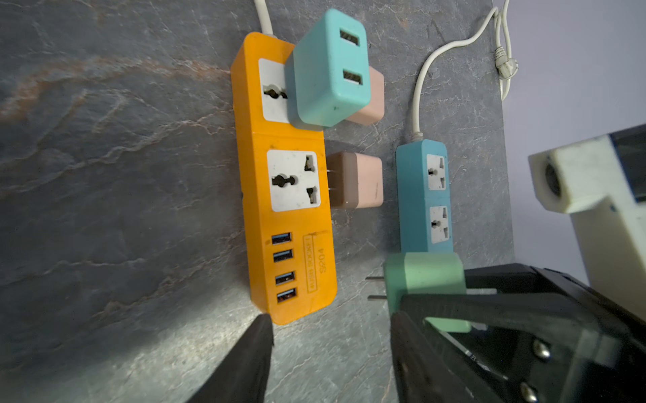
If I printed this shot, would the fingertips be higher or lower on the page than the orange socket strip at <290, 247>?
The fingertips are lower in the shot.
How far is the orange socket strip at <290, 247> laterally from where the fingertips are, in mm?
21 millimetres to the left or so.
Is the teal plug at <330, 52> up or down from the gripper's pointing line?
Move up.
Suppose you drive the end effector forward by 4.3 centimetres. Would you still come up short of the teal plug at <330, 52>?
Yep.
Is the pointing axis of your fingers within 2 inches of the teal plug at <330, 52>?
Nope.
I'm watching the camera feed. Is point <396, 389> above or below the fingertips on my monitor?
Point <396, 389> appears below the fingertips in the shot.
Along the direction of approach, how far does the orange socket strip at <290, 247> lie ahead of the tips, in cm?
That'd be 4.8 centimetres.
